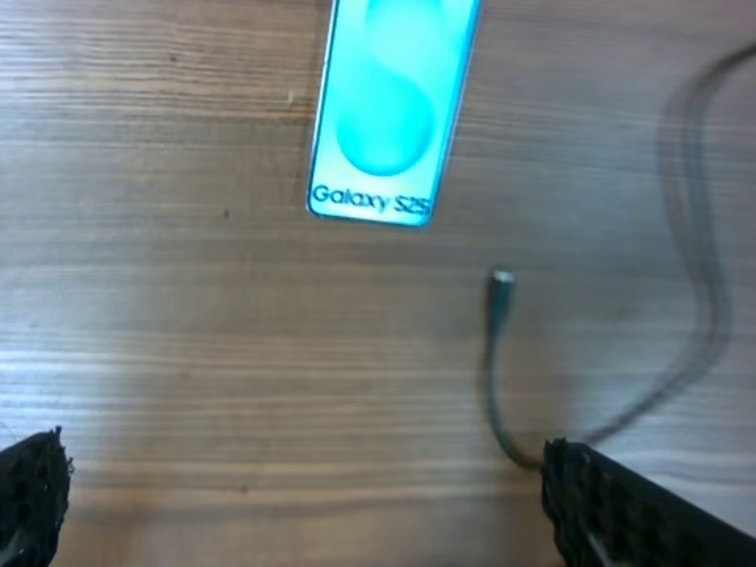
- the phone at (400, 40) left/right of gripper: right
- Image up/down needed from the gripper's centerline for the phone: up
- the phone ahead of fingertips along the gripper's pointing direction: 0.208 m
